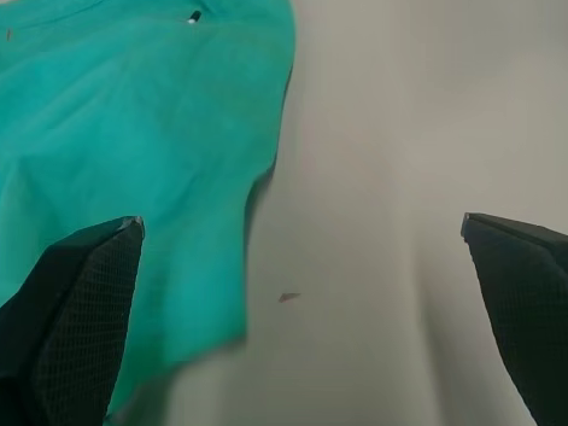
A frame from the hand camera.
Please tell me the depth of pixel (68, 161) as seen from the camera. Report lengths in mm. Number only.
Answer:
162
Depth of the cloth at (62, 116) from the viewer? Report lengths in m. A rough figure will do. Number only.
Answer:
0.18
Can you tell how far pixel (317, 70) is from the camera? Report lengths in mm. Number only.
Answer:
191
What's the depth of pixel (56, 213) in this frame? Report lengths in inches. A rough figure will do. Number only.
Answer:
6
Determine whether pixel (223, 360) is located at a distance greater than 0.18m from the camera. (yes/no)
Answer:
No
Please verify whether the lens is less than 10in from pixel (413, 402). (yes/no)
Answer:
Yes
